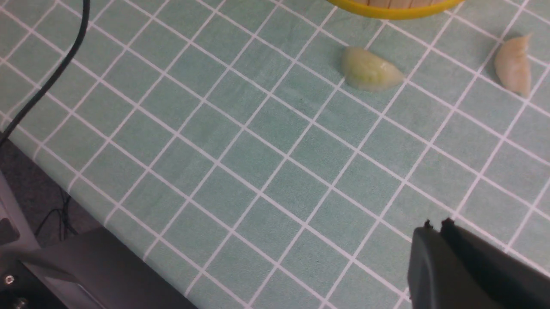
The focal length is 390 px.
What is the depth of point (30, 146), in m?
0.365
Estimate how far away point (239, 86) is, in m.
0.364
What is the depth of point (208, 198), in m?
0.341
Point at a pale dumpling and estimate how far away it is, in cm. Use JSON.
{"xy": [512, 65], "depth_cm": 32.9}
